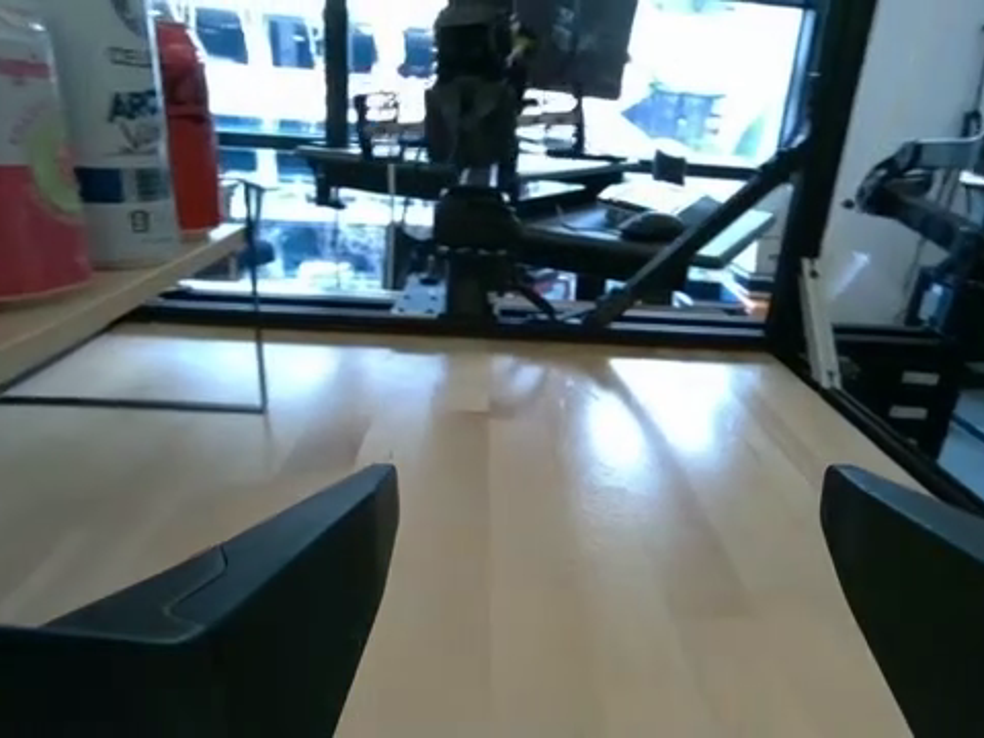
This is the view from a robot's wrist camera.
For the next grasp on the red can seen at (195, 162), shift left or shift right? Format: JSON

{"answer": "left"}

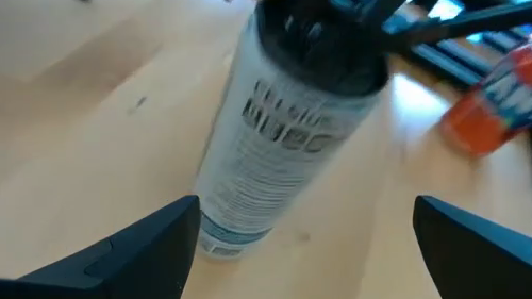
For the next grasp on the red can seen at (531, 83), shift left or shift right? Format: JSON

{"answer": "right"}

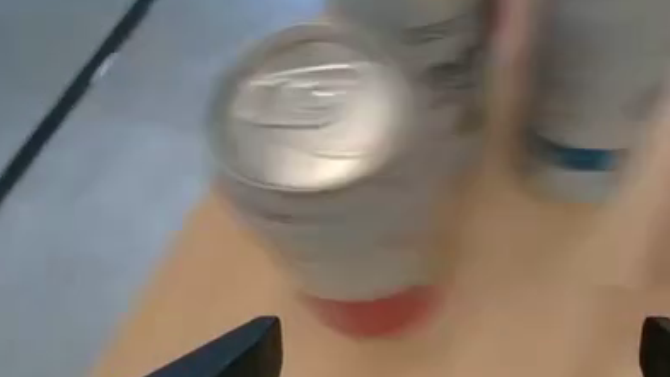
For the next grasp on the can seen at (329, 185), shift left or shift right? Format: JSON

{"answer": "left"}

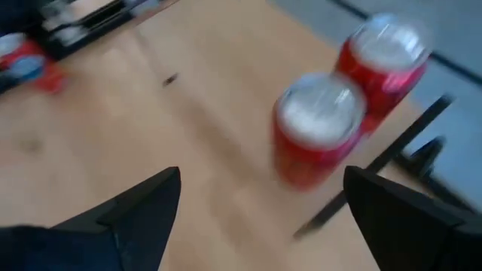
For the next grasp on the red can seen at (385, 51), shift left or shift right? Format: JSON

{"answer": "right"}

